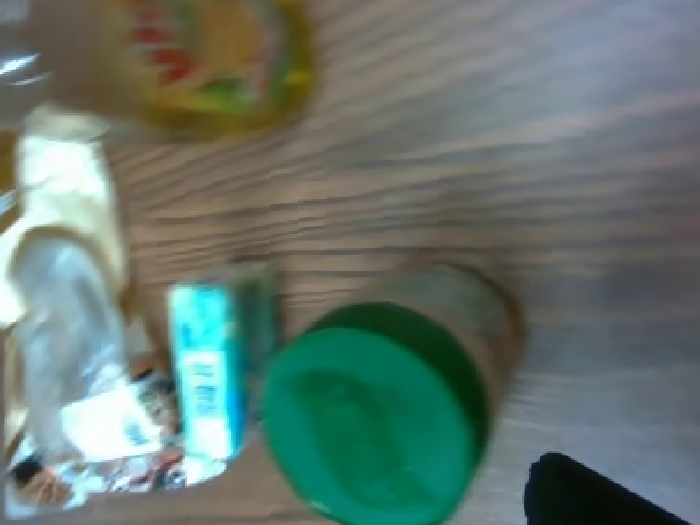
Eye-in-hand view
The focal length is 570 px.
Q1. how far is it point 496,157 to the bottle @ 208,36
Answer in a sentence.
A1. The 3D distance between point 496,157 and the bottle @ 208,36 comes to 109 mm.

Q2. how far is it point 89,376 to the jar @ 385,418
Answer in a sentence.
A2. The 3D distance between point 89,376 and the jar @ 385,418 comes to 192 mm.

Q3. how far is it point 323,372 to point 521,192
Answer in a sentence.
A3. The 3D distance between point 323,372 and point 521,192 comes to 101 mm.

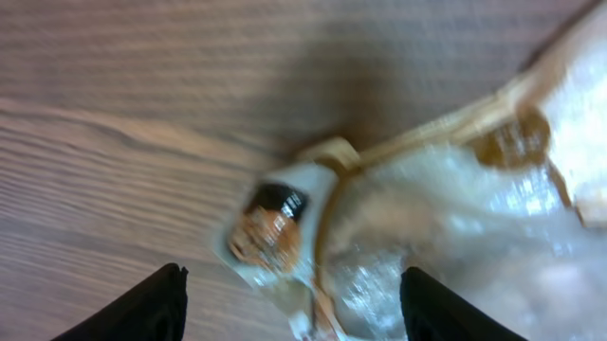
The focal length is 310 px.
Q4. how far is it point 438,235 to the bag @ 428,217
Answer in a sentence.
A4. The 3D distance between point 438,235 and the bag @ 428,217 comes to 10 mm.

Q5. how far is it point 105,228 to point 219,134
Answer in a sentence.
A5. The 3D distance between point 105,228 and point 219,134 comes to 92 mm.

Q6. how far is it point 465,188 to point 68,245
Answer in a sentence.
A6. The 3D distance between point 465,188 and point 68,245 comes to 215 mm.

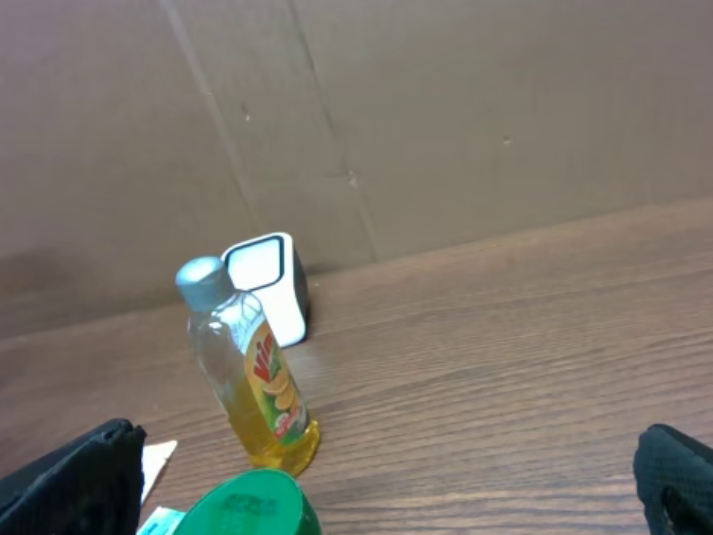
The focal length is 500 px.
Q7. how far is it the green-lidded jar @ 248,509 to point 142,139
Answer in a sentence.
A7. The 3D distance between the green-lidded jar @ 248,509 and point 142,139 comes to 549 mm.

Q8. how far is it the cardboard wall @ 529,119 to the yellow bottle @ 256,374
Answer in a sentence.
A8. The 3D distance between the cardboard wall @ 529,119 and the yellow bottle @ 256,374 comes to 411 mm.

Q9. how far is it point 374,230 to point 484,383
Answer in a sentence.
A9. The 3D distance between point 374,230 and point 484,383 comes to 308 mm.

